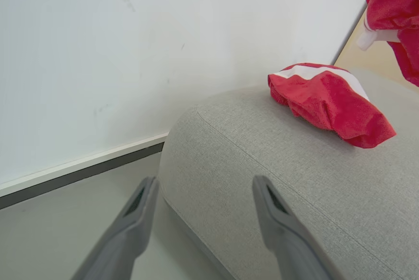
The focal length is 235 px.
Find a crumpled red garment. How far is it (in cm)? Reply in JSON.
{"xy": [330, 105], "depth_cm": 37.3}
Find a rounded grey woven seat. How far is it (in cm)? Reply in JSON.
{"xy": [324, 211], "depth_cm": 32.6}
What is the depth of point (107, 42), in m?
0.49
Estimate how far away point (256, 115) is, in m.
0.43
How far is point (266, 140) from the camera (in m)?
0.40
